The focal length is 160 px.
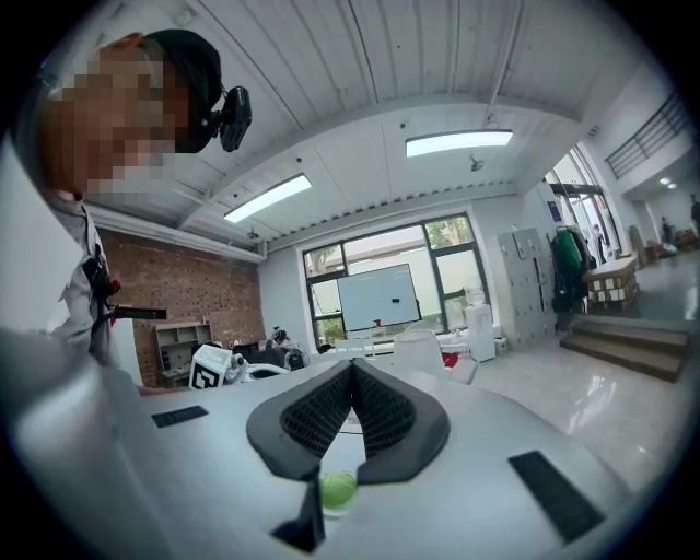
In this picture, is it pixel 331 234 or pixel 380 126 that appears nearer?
pixel 380 126

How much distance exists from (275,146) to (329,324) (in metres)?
3.061

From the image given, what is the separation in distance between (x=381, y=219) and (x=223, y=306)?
3328mm

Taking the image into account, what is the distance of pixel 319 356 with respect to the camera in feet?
10.258

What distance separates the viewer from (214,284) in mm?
2465

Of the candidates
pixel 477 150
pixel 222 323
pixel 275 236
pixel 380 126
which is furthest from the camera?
pixel 275 236

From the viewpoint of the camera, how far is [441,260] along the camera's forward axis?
2848 mm

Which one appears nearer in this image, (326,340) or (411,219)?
(411,219)

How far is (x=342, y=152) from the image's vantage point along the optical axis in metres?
1.565

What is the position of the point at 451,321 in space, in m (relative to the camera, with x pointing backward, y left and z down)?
(-2.729, -1.822, 0.764)

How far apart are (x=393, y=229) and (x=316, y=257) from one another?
5.623 feet

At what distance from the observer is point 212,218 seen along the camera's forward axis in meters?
2.077

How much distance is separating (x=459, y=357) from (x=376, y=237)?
2.522 meters

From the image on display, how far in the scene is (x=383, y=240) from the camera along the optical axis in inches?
126.36

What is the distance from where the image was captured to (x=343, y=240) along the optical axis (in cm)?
340.1

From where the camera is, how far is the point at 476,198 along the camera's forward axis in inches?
96.21

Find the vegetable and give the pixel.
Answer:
(336, 489)

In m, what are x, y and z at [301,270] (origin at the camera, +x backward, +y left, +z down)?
(-3.441, 1.080, -0.187)
